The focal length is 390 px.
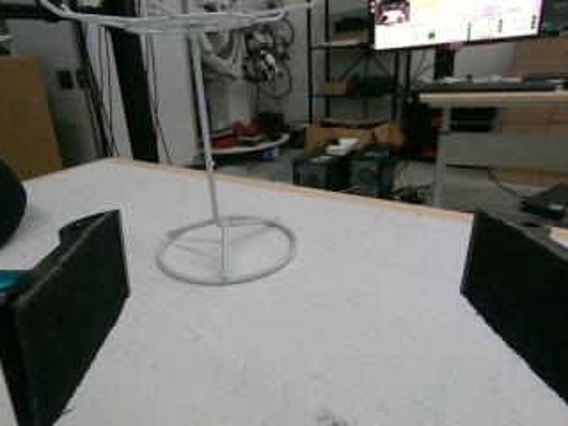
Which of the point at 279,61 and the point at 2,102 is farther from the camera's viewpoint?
the point at 279,61

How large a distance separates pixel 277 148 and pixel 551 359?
3.122 meters

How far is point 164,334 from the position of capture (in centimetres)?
26.3

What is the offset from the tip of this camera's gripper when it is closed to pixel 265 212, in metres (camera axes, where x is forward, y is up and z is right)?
(0.352, 0.010, -0.023)

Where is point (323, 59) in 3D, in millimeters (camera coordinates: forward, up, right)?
(3394, 1339, 340)

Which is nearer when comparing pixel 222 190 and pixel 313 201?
pixel 313 201

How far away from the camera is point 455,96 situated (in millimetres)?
1329

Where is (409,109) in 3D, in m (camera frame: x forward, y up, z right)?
(2.741, 0.719, 0.858)

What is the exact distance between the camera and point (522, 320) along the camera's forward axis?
0.085 meters

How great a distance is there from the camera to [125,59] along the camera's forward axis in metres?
1.344

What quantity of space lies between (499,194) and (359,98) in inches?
56.84

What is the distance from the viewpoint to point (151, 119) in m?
1.466

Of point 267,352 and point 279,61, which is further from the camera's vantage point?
point 279,61

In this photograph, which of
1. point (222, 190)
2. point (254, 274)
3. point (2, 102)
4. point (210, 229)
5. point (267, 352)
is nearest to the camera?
point (267, 352)

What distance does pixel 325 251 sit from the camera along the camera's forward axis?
0.367 meters

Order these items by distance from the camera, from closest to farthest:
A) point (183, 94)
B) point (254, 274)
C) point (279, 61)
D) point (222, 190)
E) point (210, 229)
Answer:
point (254, 274)
point (210, 229)
point (222, 190)
point (183, 94)
point (279, 61)

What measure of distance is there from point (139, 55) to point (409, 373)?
1.454 metres

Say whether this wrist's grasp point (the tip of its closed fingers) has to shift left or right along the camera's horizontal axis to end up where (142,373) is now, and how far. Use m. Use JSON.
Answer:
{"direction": "left", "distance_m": 0.087}

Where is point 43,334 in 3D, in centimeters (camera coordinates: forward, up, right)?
(5.9, -2.0, -3.9)

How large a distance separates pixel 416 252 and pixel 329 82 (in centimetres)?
302.5

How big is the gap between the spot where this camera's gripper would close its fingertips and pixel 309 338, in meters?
0.165

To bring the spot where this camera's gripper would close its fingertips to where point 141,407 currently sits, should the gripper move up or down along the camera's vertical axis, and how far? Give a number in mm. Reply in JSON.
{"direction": "down", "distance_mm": 100}

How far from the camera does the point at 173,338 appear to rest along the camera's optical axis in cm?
26.1

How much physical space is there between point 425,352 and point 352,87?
301.7 centimetres

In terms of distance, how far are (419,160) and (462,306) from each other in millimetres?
2701

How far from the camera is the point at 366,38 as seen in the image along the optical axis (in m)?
2.976

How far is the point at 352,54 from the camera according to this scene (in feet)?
10.722
